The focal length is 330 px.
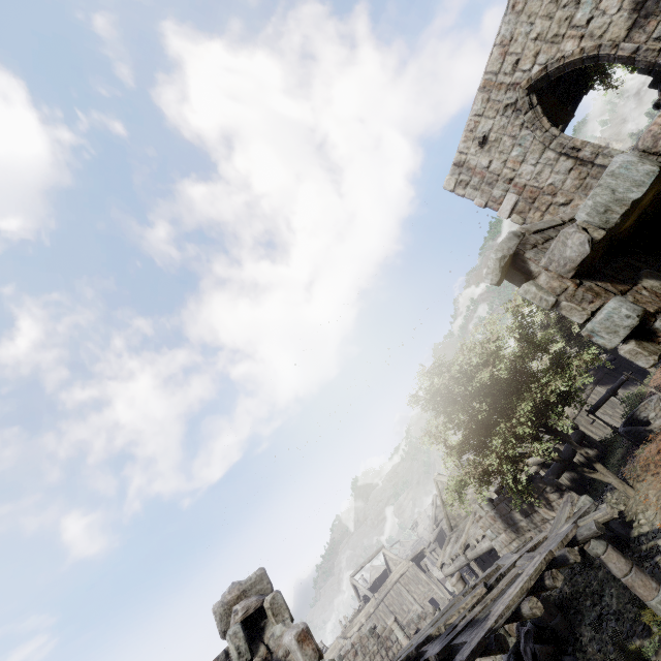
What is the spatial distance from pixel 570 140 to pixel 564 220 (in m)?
4.20

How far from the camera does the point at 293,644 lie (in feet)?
10.7

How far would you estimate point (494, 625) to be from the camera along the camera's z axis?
594 cm

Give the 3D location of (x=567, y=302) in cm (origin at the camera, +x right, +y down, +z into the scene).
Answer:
(311, -37, 434)

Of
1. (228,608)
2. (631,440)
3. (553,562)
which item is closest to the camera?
(228,608)

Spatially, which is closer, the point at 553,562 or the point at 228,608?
the point at 228,608

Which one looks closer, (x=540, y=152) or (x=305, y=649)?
(x=305, y=649)

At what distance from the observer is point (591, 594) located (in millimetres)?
9688

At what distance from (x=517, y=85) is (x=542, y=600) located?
47.6 feet

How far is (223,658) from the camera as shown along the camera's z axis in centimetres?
600

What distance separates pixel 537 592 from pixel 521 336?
7494 millimetres

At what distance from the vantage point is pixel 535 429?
11.4 metres

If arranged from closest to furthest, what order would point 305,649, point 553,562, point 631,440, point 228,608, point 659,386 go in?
point 305,649 < point 228,608 < point 553,562 < point 631,440 < point 659,386

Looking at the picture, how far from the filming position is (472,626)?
6.82m

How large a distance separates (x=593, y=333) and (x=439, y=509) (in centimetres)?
5616

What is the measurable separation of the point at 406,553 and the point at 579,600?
250 ft

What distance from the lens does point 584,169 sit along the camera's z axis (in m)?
8.24

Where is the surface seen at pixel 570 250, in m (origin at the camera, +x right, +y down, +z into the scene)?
(3.06, -1.02, 4.21)

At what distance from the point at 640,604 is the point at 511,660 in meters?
4.16

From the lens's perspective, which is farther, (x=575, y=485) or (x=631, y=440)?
(x=575, y=485)

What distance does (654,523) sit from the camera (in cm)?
920

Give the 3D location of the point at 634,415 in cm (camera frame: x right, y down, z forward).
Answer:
(1257, 352, 1366)

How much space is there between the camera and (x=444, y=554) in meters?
23.3
